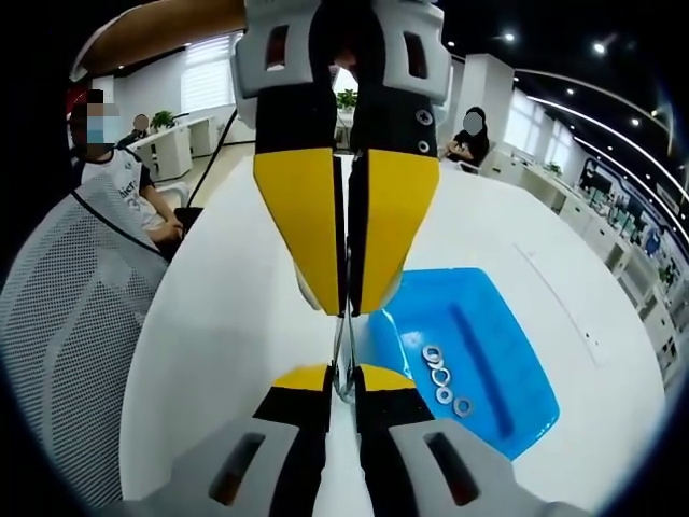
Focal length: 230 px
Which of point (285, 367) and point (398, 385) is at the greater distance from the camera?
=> point (285, 367)
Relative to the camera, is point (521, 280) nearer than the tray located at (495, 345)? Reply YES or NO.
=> NO
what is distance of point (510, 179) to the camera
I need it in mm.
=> 2325 mm
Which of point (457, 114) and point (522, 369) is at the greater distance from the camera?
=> point (457, 114)
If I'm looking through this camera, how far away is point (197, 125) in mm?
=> 2719 mm
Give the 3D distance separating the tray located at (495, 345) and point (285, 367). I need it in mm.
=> 185 mm
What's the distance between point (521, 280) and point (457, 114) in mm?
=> 4454 mm
